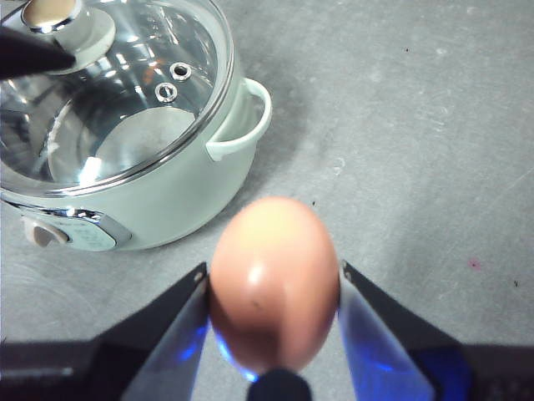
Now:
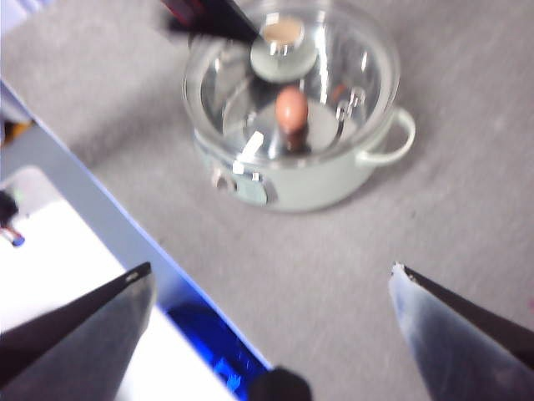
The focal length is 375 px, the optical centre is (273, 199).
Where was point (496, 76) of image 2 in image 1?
[357, 27]
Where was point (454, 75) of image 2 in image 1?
[314, 38]
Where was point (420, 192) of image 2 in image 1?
[313, 174]
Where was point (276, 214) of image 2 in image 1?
[152, 252]
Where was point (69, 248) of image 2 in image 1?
out of view
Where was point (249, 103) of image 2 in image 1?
[79, 126]
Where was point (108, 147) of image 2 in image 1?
out of view
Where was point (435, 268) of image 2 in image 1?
[354, 257]
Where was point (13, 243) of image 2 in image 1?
out of view
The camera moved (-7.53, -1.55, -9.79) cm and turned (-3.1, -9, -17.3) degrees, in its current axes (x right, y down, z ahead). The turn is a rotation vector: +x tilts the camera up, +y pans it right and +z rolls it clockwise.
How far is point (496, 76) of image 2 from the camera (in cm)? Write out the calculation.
Match in image 1: (357, 27)
Lens distortion: small
Without the rotation = (357, 27) rotated by (3.1, 9, 17.3) degrees = (480, 36)
Parallax in y = 36 − 76 = -40 px
Pixels from centre = 36 − 199 = -163 px
Depth = (focal length × move down − pixels from centre × move ahead) / parallax = (375 × (-1.55) − (-163) × (-9.79)) / (-40) = (-581.25 − 1595.77) / (-40) = -2177.02 / (-40) = 54.4 cm
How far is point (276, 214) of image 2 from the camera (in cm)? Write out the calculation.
Match in image 1: (152, 252)
Lens distortion: small
Without the rotation = (152, 252) rotated by (3.1, 9, 17.3) degrees = (207, 202)
Parallax in x = 207 − 276 = -69 px
Pixels from centre = 207 − 273 = -66 px
Depth = (focal length × move right − pixels from centre × move ahead) / parallax = (375 × (-7.53) − (-66) × (-9.79)) / (-69) = (-2823.75 − 646.14) / (-69) = -3469.89 / (-69) = 50.3 cm
